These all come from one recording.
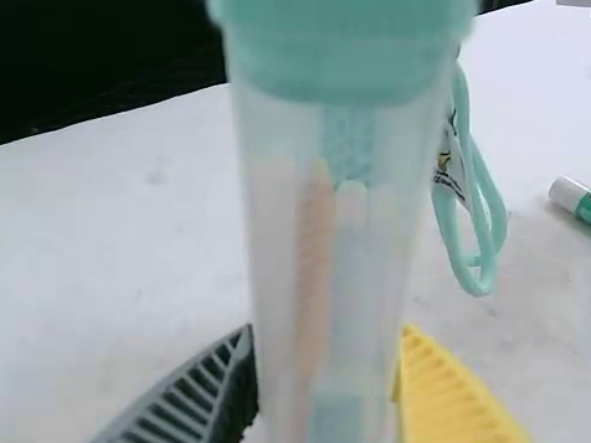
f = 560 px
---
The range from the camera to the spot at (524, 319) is 27.6 cm.
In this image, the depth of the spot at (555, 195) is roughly 33.9 cm.
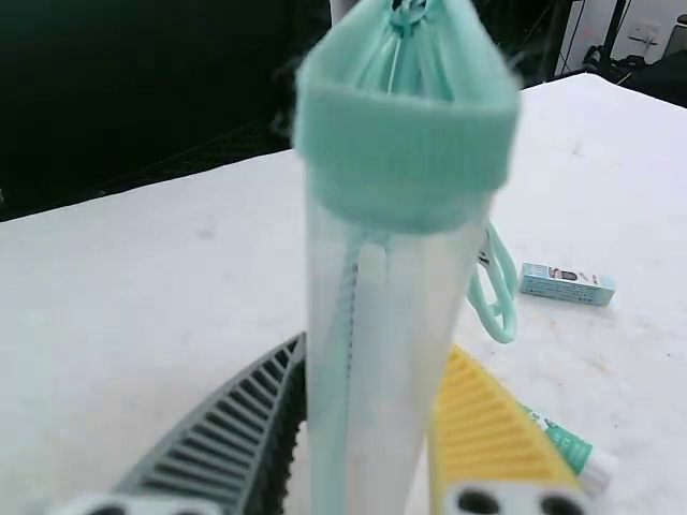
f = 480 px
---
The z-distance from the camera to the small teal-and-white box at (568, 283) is 30.7 cm.
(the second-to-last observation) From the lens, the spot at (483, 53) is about 48.4 cm away.
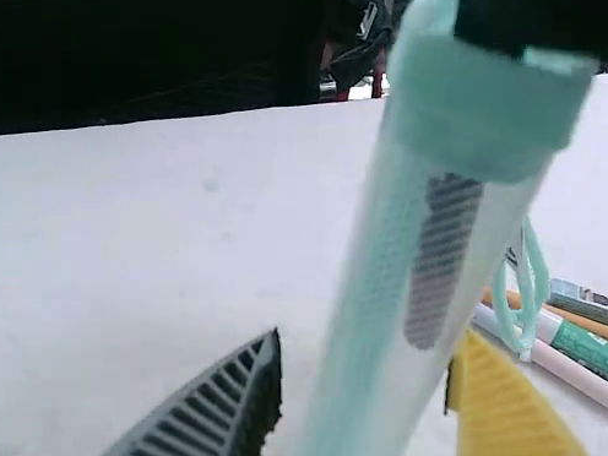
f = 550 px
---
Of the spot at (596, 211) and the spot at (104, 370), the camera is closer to the spot at (104, 370).
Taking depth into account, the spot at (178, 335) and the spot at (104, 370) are 4.1 cm apart.
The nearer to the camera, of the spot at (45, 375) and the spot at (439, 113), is the spot at (439, 113).
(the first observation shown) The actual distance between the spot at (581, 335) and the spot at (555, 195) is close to 10.2 cm.
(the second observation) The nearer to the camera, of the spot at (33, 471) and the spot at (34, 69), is the spot at (33, 471).
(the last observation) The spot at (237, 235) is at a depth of 36.8 cm.
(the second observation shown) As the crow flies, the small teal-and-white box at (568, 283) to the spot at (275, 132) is 50.3 cm.
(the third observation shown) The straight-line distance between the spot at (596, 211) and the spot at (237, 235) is 26.6 cm.
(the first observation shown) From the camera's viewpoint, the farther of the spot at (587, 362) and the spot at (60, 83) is the spot at (60, 83).
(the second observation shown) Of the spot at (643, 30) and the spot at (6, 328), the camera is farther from the spot at (643, 30).
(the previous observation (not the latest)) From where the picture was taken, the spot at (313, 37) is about 64.4 cm away.
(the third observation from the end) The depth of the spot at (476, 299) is 28.8 cm.
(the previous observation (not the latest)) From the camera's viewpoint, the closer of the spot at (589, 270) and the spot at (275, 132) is the spot at (589, 270).
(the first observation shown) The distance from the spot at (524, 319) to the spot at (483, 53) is 28.6 cm.
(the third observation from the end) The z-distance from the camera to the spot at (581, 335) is 26.7 cm.
